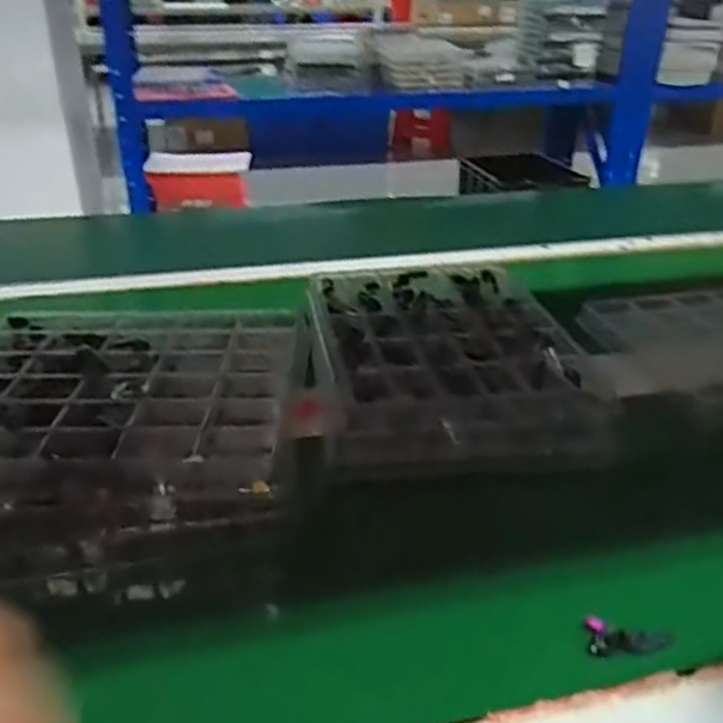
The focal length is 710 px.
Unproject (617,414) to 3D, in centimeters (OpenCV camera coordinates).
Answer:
(21.6, 4.5, 60.4)

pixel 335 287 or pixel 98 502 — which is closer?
pixel 98 502

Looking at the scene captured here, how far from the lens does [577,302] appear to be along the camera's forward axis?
87.3cm

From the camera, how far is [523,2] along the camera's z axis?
2.590 meters

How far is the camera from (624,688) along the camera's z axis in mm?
428

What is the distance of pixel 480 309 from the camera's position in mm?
748

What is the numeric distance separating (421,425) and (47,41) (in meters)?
2.216

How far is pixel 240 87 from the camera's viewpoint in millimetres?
2752

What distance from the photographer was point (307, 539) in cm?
60.4

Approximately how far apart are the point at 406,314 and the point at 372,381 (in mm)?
152

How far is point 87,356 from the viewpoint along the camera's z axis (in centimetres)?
61.3

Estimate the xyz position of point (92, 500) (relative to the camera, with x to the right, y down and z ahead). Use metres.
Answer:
(-0.200, 0.104, 0.531)

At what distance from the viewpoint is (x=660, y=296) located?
2.881ft

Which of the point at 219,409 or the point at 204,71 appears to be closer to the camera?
the point at 219,409

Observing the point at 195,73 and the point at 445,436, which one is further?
the point at 195,73

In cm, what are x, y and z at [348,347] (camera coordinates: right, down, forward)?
(-1.2, -1.3, 66.9)

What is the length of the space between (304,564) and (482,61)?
2503mm

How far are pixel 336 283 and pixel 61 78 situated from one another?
2112 millimetres

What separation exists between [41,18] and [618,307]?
6.870ft

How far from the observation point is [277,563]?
1.966 ft

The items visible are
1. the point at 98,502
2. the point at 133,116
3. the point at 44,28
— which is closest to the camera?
the point at 98,502

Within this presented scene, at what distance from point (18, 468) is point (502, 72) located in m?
2.572

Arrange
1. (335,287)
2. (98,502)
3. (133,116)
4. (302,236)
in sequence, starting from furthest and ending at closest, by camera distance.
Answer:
1. (133,116)
2. (302,236)
3. (335,287)
4. (98,502)
